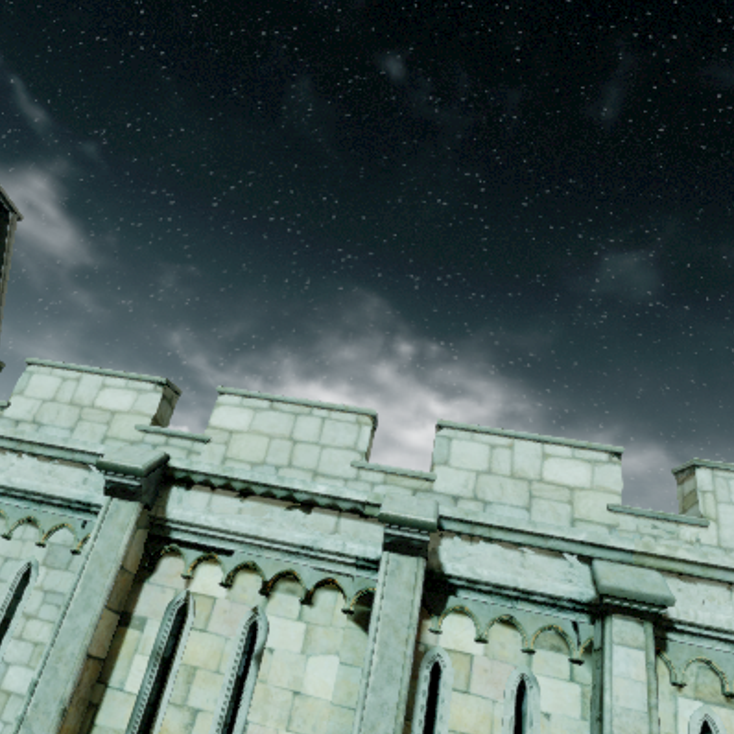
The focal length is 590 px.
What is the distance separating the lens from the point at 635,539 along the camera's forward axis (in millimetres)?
7183

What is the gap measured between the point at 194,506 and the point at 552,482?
185 inches

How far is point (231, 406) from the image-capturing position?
844 centimetres

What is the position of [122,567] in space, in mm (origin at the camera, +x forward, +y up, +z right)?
(7055, -2525, -3067)

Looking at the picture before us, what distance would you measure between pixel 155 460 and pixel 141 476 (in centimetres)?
35

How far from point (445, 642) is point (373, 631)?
1.04 metres

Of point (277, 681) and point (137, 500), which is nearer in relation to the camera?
point (277, 681)

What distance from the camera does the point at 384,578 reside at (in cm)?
678

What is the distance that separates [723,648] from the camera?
682cm

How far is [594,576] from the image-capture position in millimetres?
6943

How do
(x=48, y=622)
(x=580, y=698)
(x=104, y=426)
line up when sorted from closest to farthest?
1. (x=580, y=698)
2. (x=48, y=622)
3. (x=104, y=426)

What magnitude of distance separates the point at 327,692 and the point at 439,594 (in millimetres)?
1747

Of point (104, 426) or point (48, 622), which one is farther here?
point (104, 426)

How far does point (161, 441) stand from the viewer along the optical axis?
8.15 meters

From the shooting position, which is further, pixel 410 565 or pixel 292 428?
pixel 292 428

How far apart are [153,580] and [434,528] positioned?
3716mm

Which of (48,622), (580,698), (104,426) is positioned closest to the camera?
(580,698)

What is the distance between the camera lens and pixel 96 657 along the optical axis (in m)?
6.69

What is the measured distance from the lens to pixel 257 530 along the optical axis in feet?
24.4

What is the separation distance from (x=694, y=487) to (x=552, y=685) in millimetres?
3086

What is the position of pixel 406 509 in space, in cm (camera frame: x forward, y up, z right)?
(689, -170, 44)

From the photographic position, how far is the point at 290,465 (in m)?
7.95

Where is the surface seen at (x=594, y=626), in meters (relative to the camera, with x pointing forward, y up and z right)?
(6.96, -3.04, 2.62)
